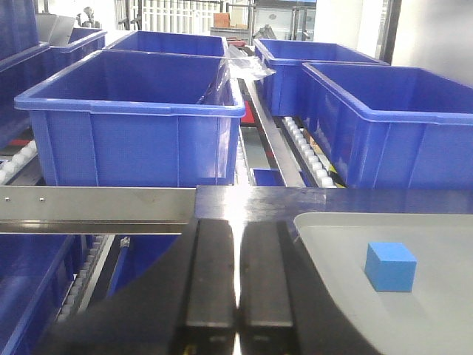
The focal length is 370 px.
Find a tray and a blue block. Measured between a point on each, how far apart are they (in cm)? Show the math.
Tray: pixel (332, 244), depth ≈ 43.4 cm
Blue block: pixel (390, 266), depth ≈ 34.8 cm
Gap across the image ≈ 3.0 cm
Depth gap = 43.4 - 34.8 = 8.6 cm
Distance = √(gap across the image² + depth gap²) = √(3.0² + 8.6²) = 9.1 cm
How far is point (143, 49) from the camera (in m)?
1.251
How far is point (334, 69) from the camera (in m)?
0.965
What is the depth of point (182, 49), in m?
1.244
